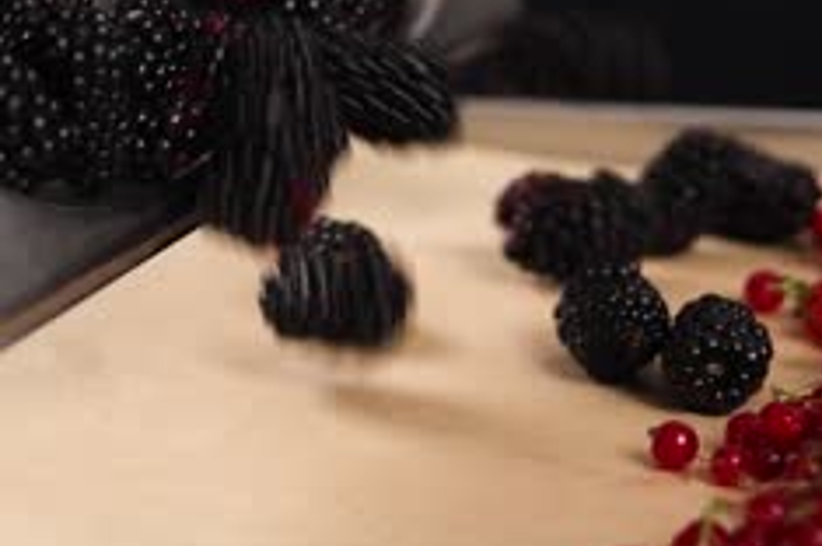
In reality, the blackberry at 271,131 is 19 millimeters wide.
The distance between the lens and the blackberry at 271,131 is 610 millimeters.
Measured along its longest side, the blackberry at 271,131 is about 33 millimeters.
